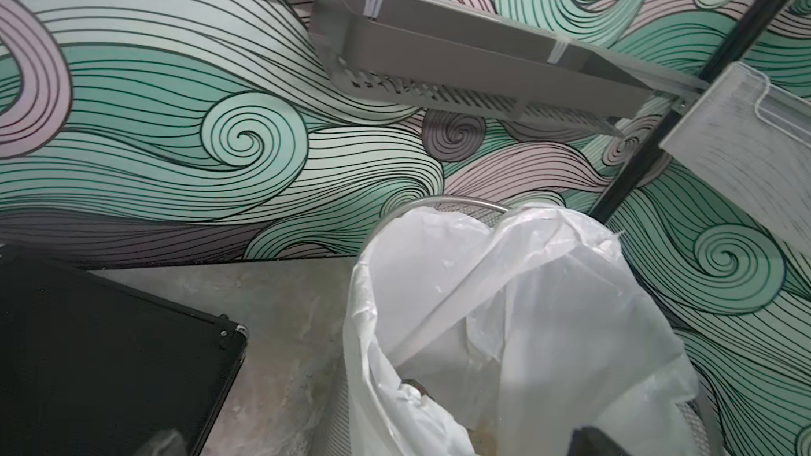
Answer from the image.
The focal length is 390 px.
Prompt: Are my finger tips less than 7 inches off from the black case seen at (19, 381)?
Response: no

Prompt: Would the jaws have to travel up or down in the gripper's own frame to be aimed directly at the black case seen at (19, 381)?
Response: down

